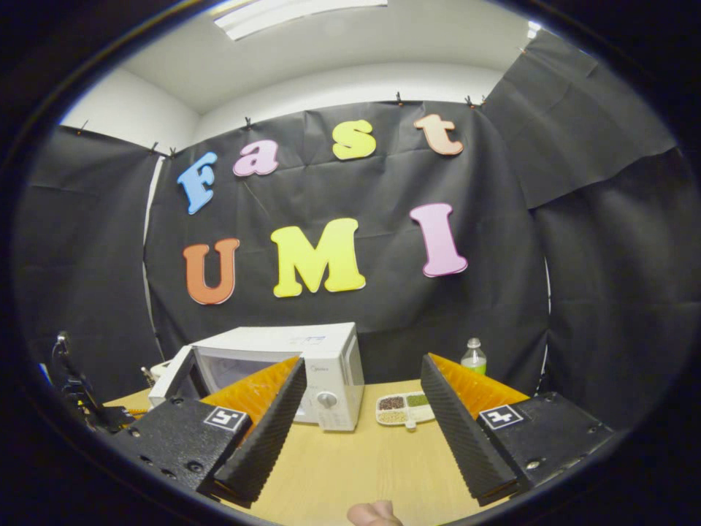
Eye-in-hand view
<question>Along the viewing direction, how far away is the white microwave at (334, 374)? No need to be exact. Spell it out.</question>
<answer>seventeen inches</answer>
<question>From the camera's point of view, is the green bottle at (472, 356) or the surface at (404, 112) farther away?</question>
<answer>the surface at (404, 112)</answer>
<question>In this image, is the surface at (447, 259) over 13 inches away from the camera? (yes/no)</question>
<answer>yes</answer>
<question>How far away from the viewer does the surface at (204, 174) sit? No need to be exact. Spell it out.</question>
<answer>thirty-nine inches</answer>
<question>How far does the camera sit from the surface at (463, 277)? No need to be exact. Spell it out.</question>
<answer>thirty-three inches</answer>
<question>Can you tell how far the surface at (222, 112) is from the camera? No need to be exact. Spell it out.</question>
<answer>forty-six inches</answer>
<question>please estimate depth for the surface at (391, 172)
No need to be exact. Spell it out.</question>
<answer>thirty-six inches</answer>
